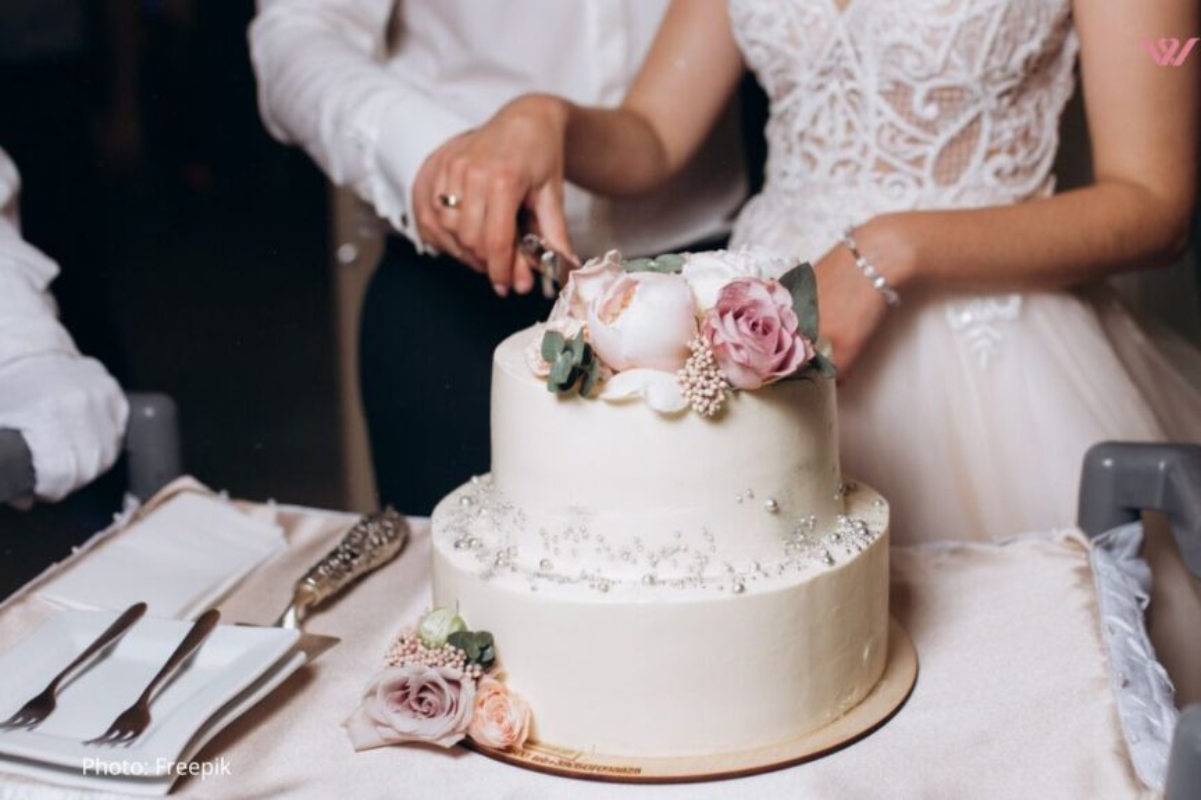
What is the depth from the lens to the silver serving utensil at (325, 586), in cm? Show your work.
Opposite edges: (396, 511), (298, 647)
Physical span across the view ≈ 14.1 cm
Apparent span = √((396 - 298)² + (647 - 511)²) = 168 px
Focal length ≈ 1360 px
Depth = focal length · physical span / apparent span = 1360 · 14.1 / 168 = 114.1 cm
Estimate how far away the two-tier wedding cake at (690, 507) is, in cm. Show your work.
Opposite edges: (661, 262), (661, 759)
Physical span across the view ≈ 31.5 cm
Apparent span = 759 - 262 = 497 px
Depth = focal length · physical span / apparent span = 1360 · 31.5 / 497 = 86.2 cm
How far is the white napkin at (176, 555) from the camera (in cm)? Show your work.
Opposite edges: (34, 597), (286, 540)
Physical span across the view ≈ 22.1 cm
Apparent span = √((286 - 34)² + (597 - 540)²) = 258 px
Depth = focal length · physical span / apparent span = 1360 · 22.1 / 258 = 116.5 cm
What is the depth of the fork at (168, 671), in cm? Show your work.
Opposite edges: (219, 612), (107, 744)
Physical span across the view ≈ 11.4 cm
Apparent span = √((219 - 107)² + (744 - 612)²) = 173 px
Depth = focal length · physical span / apparent span = 1360 · 11.4 / 173 = 89.6 cm
